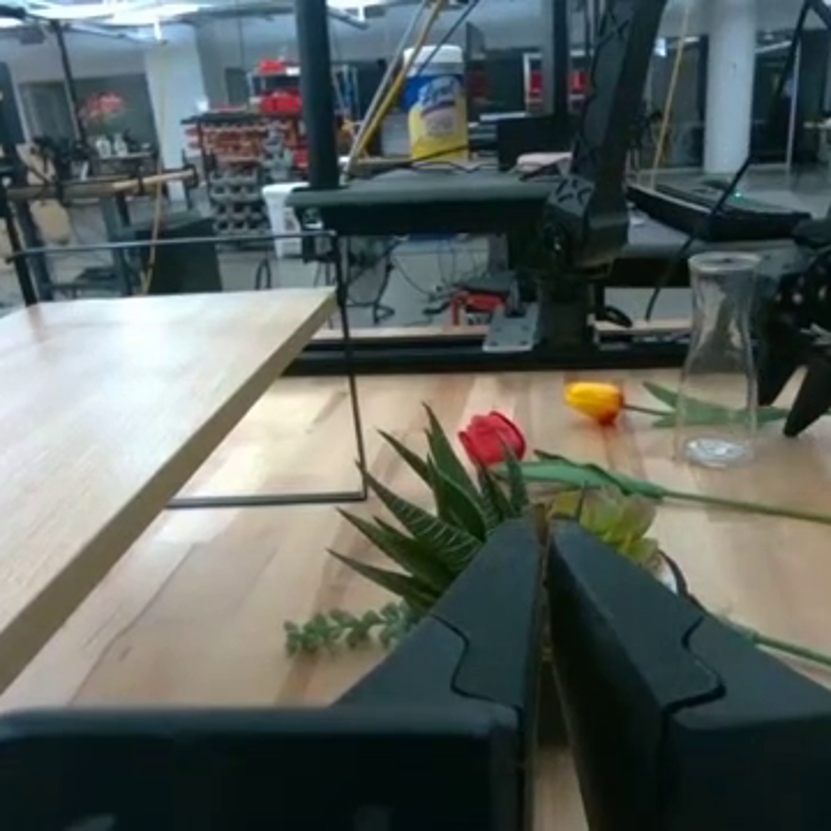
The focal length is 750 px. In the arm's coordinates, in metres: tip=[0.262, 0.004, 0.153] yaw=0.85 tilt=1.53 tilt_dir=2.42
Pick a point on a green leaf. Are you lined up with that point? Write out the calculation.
Green leaf: at (446, 538)
Going straight down, the gripper lands: below the image
Offset right in the image ≈ -0.027 m
Offset up in the image ≈ 0.165 m
Image right, in the arm's axes = (cos(yaw), sin(yaw)) = (cos(0.85), sin(0.85)) = (0.660, 0.751)
Image up, in the arm's axes = (-sin(yaw), cos(yaw)) = (-0.751, 0.660)
Move = offset right × image right + offset up × image up = -0.027 × (0.660, 0.751) + 0.165 × (-0.751, 0.660) = (-0.142, 0.089) m
New position = tip + move = (0.262, 0.004) + (-0.142, 0.089) = (0.120, 0.093) m
Length of the move = √((-0.142)² + 0.089²) = 0.168 m
Lined up (within 0.02 m)? 0.168 ≥ 0.02, so no
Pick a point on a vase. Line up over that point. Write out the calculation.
Vase: at (716, 379)
Going straight down, the gripper lands: below the image
Offset right in the image ≈ 0.152 m
Offset up in the image ≈ 0.400 m
Image right, in the arm's axes = (cos(yaw), sin(yaw)) = (cos(0.85), sin(0.85)) = (0.660, 0.751)
Image up, in the arm's axes = (-sin(yaw), cos(yaw)) = (-0.751, 0.660)
Move = offset right × image right + offset up × image up = 0.152 × (0.660, 0.751) + 0.400 × (-0.751, 0.660) = (-0.200, 0.378) m
New position = tip + move = (0.262, 0.004) + (-0.200, 0.378) = (0.062, 0.382) m
Length of the move = √((-0.200)² + 0.378²) = 0.428 m
Lined up before moving (within 0.02 m)? 0.428 ≥ 0.02, so no
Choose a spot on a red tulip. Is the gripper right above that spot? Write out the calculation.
Red tulip: at (481, 442)
Going straight down, the gripper lands: below the image
Offset right in the image ≈ -0.015 m
Offset up in the image ≈ 0.413 m
Image right, in the arm's axes = (cos(yaw), sin(yaw)) = (cos(0.85), sin(0.85)) = (0.660, 0.751)
Image up, in the arm's axes = (-sin(yaw), cos(yaw)) = (-0.751, 0.660)
Move = offset right × image right + offset up × image up = -0.015 × (0.660, 0.751) + 0.413 × (-0.751, 0.660) = (-0.320, 0.261) m
New position = tip + move = (0.262, 0.004) + (-0.320, 0.261) = (-0.058, 0.265) m
Length of the move = √((-0.320)² + 0.261²) = 0.413 m
Lined up (within 0.02 m)? 0.413 ≥ 0.02, so no
